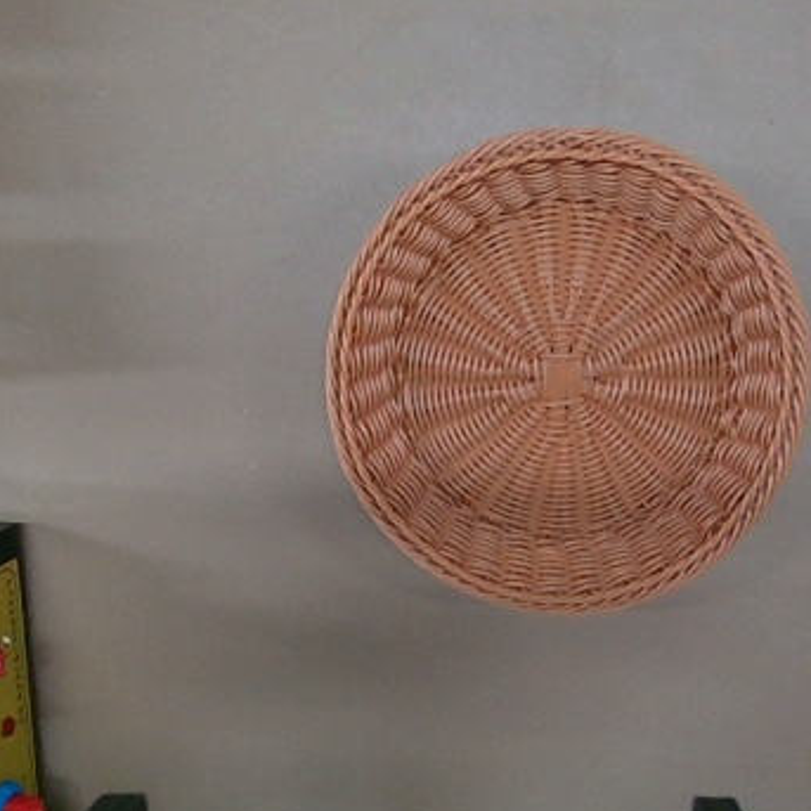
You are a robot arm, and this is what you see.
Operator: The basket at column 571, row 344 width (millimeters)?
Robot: 288 millimeters
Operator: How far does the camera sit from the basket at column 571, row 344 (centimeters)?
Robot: 59.4 centimeters
